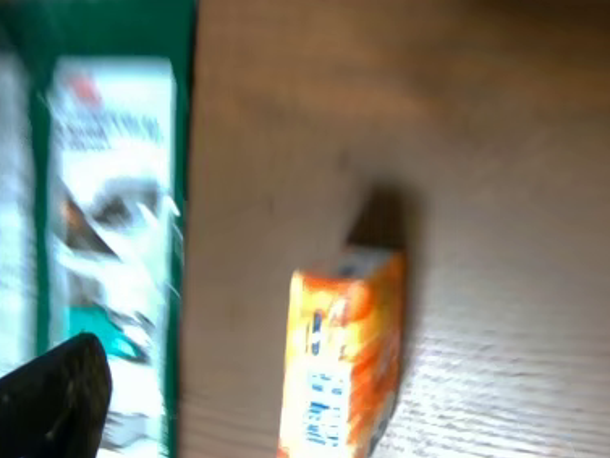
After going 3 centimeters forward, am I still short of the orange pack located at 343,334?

Yes.

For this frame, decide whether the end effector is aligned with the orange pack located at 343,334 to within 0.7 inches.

No.

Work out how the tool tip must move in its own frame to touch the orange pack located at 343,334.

Left: 0.5 centimeters, down: 4.0 centimeters, forward: 5.6 centimeters.

